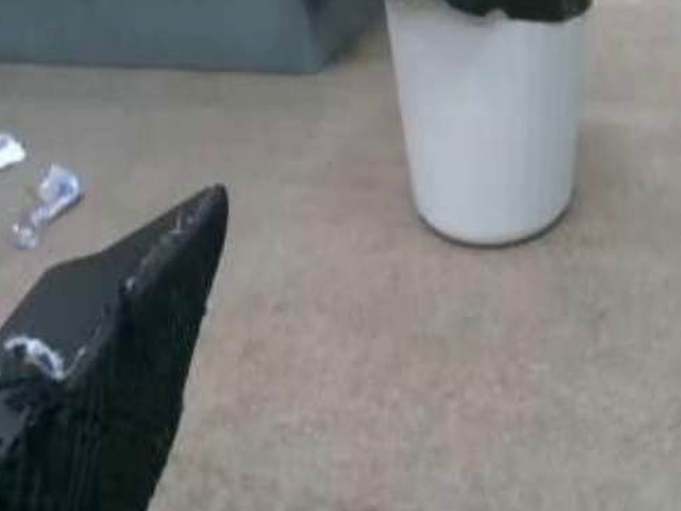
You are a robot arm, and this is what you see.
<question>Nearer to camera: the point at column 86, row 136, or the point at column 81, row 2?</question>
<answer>the point at column 86, row 136</answer>
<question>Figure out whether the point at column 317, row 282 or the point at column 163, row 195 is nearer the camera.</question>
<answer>the point at column 317, row 282</answer>
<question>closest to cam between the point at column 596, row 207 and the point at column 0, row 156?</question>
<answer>the point at column 596, row 207</answer>
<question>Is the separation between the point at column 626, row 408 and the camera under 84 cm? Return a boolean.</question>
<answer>true</answer>
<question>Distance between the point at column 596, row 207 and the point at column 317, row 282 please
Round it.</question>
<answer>34 cm</answer>
